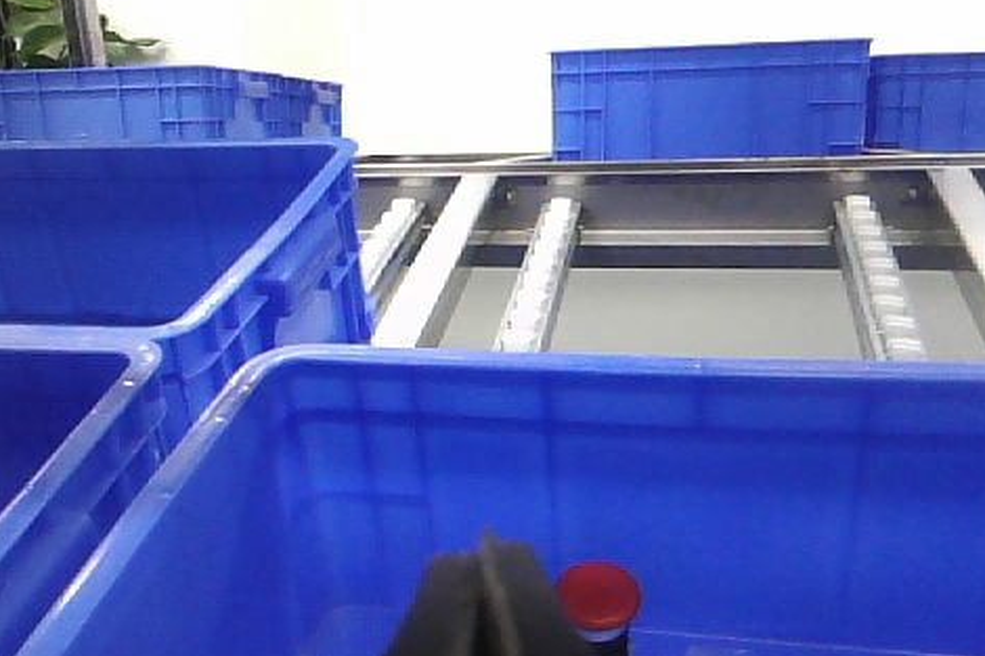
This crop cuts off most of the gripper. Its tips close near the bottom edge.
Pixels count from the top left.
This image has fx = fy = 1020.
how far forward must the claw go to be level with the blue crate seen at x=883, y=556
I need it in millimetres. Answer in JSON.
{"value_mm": 305}

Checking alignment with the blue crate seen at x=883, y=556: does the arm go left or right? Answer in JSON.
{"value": "right"}

